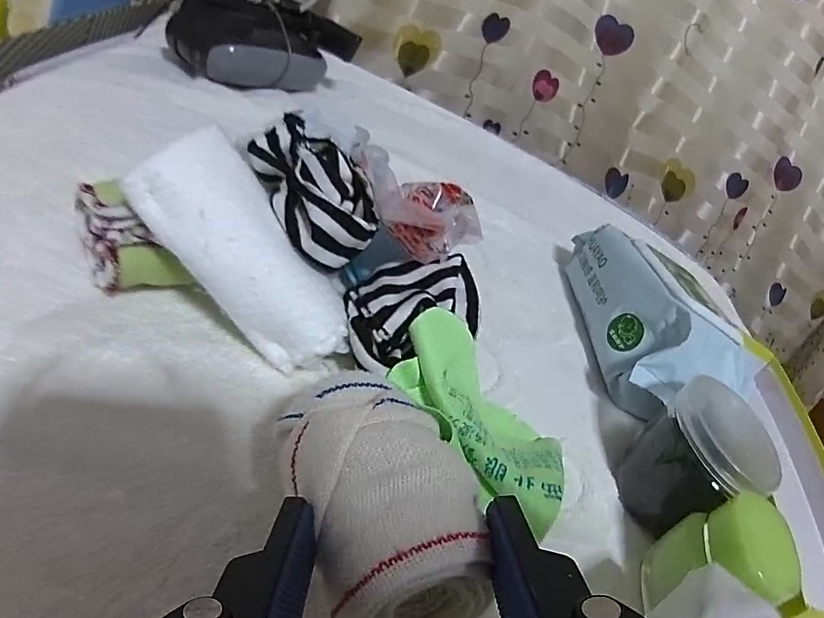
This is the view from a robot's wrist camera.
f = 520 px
Operator: Before I pick it up, is the white towel at (203, 203) wider than 50 millimeters? Yes or no?
Robot: no
Operator: How far is it from the black-and-white striped cloth at (324, 199) over to the white towel at (203, 203)?
Robot: approximately 44 millimeters
Operator: What's the distance to the white towel at (203, 203) from the camera position?
Robot: approximately 164 millimeters
